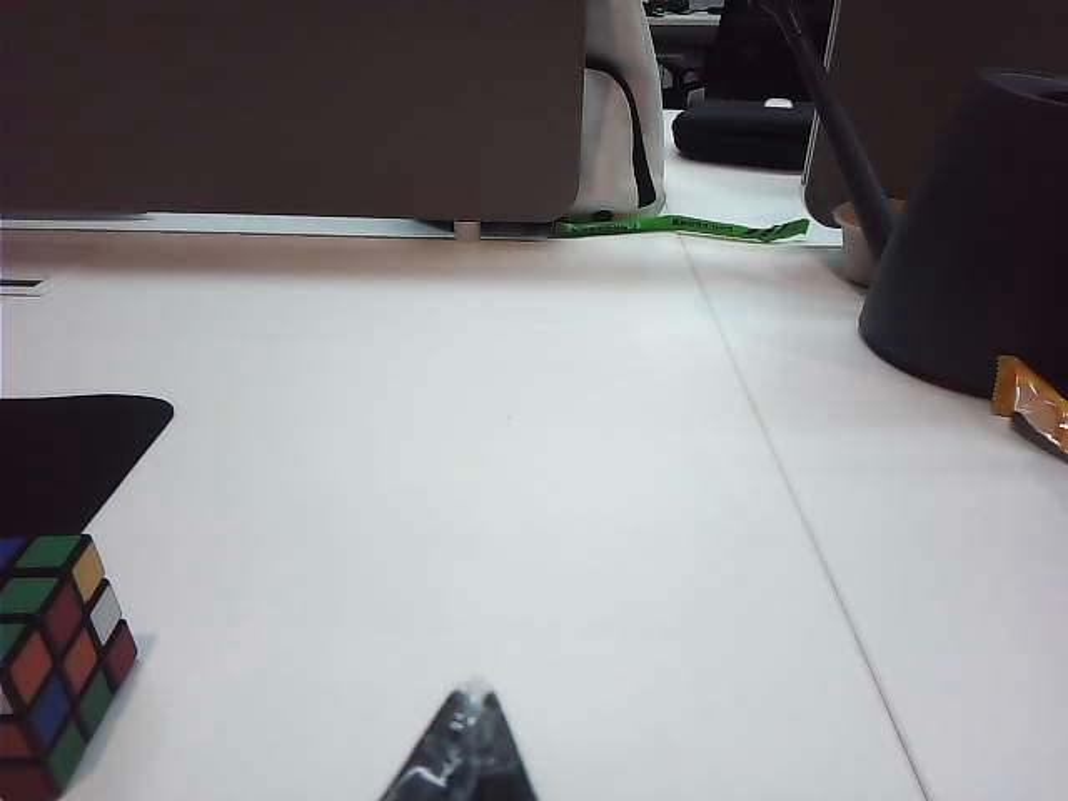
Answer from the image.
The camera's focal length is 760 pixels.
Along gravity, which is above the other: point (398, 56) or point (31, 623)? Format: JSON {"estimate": "point (398, 56)"}
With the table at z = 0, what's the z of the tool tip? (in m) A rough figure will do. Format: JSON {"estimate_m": 0.15}
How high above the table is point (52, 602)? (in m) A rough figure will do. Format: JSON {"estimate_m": 0.05}
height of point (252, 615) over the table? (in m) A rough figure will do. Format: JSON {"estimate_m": 0.00}
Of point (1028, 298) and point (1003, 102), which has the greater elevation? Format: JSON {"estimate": "point (1003, 102)"}
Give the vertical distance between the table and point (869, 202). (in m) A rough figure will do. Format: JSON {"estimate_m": 0.08}
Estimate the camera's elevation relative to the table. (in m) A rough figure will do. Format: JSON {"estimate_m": 0.23}
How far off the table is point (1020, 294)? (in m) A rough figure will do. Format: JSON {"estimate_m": 0.07}
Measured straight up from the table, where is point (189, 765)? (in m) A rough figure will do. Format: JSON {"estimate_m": 0.00}
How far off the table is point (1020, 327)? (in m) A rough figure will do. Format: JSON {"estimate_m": 0.05}
